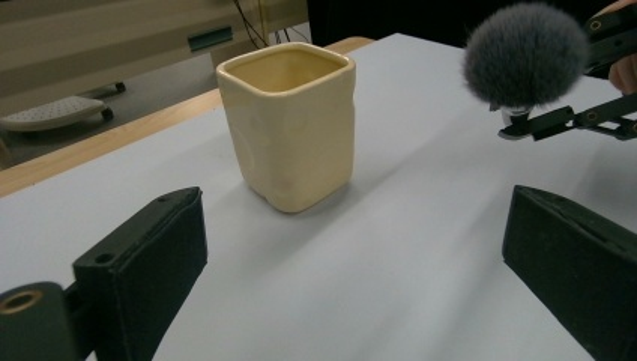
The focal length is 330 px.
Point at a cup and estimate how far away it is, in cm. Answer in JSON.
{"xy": [290, 125], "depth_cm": 21.1}
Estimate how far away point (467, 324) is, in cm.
19.5
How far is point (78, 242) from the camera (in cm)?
25.8
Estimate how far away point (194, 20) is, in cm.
134.7
